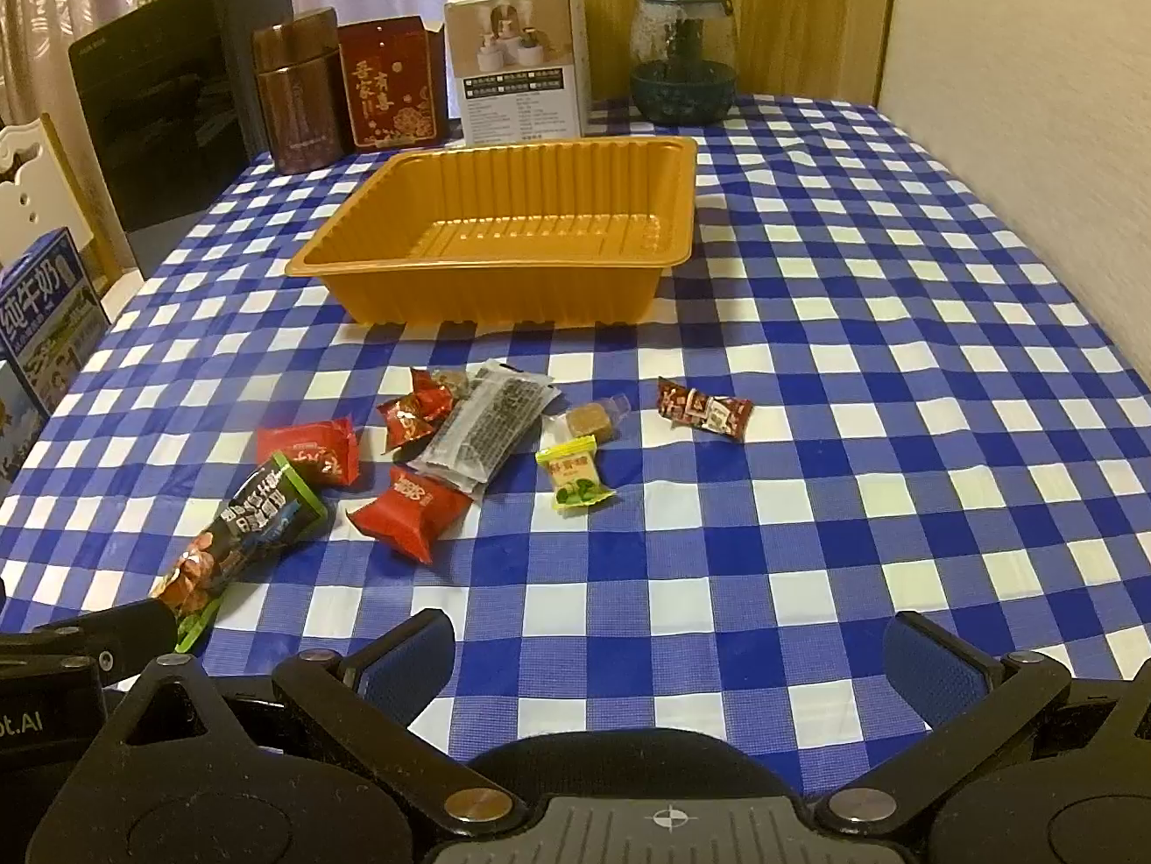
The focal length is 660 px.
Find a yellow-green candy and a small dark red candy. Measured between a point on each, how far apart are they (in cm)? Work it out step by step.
Yellow-green candy: at (575, 474), depth ≈ 32.2 cm
Small dark red candy: at (704, 407), depth ≈ 35.3 cm
Gap across the image ≈ 7.4 cm
Depth gap = 35.3 - 32.2 = 3.1 cm
Total distance = √(gap across the image² + depth gap²) = √(7.4² + 3.1²) = 8.0 cm
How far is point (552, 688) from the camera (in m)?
0.255
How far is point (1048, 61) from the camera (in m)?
0.435
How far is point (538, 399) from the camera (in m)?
0.355
